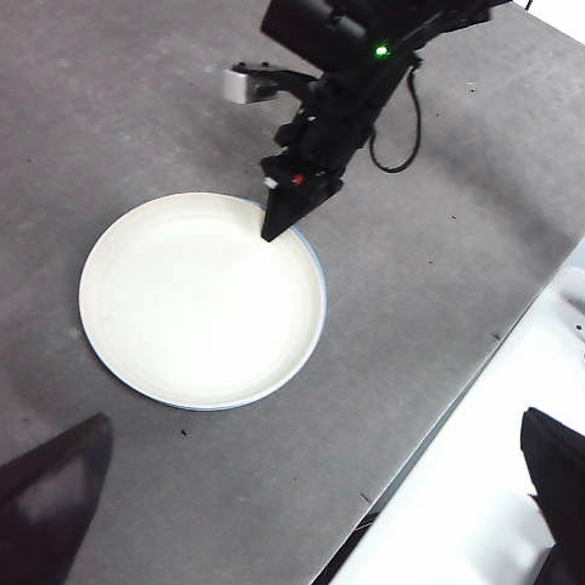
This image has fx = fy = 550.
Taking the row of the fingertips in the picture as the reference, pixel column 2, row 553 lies below it.
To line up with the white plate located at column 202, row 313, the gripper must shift left.
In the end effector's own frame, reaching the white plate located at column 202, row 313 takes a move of 109 mm left, 127 mm down and 371 mm forward.
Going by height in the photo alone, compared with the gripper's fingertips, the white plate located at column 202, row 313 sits higher.
